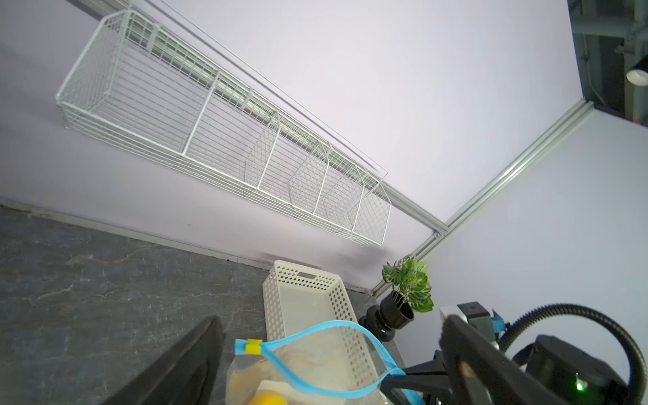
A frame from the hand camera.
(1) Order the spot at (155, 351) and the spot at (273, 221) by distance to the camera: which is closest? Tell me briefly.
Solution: That's the spot at (155, 351).
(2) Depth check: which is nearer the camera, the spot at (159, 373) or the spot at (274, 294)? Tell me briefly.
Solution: The spot at (159, 373) is closer.
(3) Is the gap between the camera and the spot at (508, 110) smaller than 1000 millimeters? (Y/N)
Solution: Y.
